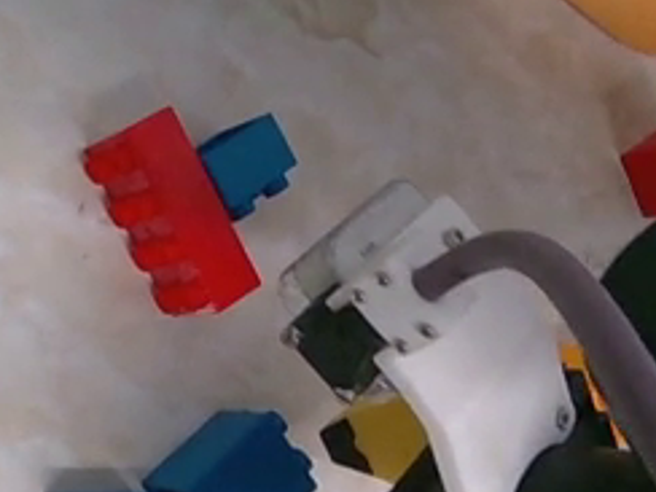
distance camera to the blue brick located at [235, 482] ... 0.33 m
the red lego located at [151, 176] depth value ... 0.32 m
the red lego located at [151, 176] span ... 0.06 m
